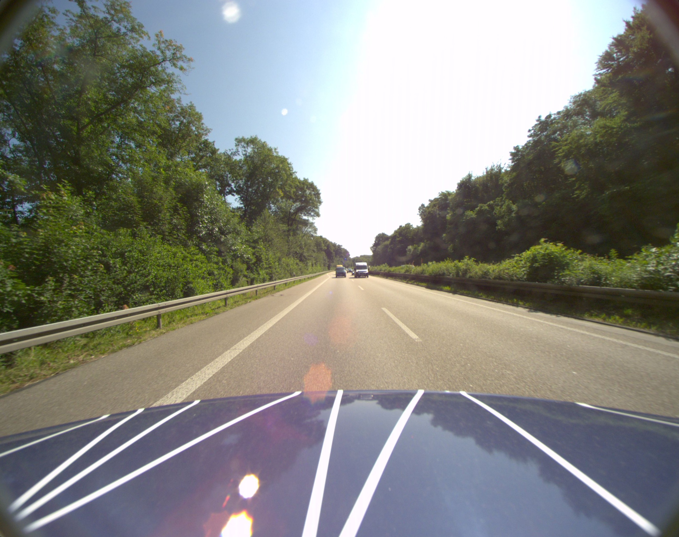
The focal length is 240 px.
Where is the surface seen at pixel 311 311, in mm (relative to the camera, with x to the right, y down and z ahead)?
(-1169, 1599, 9436)

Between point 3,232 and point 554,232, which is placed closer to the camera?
point 3,232

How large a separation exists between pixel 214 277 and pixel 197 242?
2.33 m

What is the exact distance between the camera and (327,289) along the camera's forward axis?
19647 mm

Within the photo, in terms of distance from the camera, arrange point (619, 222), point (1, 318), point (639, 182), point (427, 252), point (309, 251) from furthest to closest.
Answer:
point (427, 252) > point (309, 251) > point (619, 222) > point (639, 182) > point (1, 318)

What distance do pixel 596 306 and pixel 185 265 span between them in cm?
1528

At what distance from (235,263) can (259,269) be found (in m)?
3.23

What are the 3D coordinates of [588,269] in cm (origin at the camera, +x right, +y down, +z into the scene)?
(733, -6, 706)

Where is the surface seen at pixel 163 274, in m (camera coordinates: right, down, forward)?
(-7.28, 0.15, 9.80)

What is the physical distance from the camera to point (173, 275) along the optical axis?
33.3 ft

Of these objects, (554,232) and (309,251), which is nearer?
(554,232)

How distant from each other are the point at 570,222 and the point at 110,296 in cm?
3401

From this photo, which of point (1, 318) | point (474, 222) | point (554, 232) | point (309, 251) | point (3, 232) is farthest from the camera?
point (309, 251)

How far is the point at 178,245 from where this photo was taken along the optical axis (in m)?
12.7

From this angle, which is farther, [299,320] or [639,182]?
[639,182]

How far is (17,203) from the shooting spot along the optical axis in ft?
63.5

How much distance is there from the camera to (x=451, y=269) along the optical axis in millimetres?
16038

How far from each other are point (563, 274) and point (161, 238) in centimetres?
1641

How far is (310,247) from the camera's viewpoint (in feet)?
151

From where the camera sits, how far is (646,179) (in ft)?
57.3

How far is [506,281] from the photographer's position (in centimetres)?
965

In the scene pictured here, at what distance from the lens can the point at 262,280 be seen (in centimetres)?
2128

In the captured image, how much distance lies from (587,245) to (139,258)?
34.2m
